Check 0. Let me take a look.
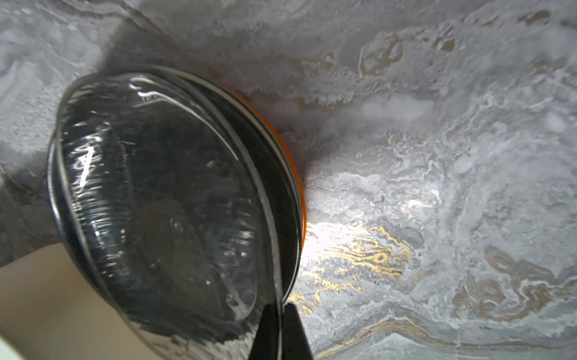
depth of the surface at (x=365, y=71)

Approximately 127 mm.

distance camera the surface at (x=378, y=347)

Approximately 179 mm.

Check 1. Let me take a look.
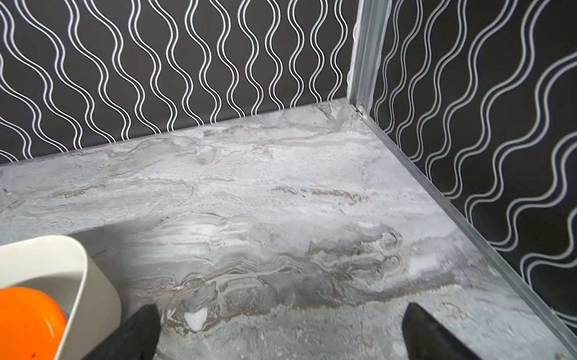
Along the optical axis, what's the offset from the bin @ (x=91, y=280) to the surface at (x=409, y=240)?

Approximately 90 mm.

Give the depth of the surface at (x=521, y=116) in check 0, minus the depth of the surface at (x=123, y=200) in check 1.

-206 mm.

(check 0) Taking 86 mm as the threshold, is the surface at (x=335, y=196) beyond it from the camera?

Yes.

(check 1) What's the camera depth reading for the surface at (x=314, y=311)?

Approximately 231 mm.

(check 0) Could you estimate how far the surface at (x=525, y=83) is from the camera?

Approximately 118 mm.

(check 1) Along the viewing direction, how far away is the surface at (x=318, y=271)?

Approximately 256 mm.

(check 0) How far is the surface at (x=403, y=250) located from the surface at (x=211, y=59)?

Approximately 154 mm.

